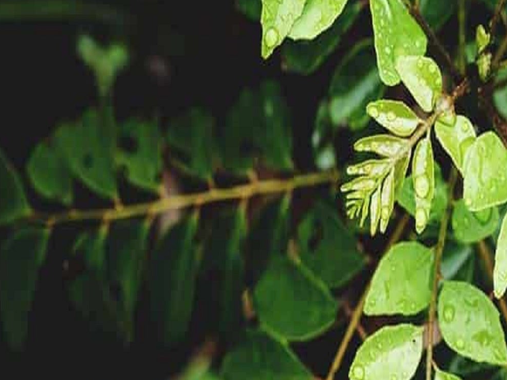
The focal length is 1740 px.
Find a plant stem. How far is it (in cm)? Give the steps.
Pixel: (189, 199)
Edges: (32, 221), (339, 175)
Span in pixels = sqrt((339 - 32)**2 + (221 - 175)**2) = 310 px
Real span ~ 6.9 cm
Depth = focal length * real span / span in pixels = 1740 * 6.9 / 310 = 38.7 cm
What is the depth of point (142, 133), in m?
0.395
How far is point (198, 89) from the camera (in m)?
0.428
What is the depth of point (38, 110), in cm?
49.5
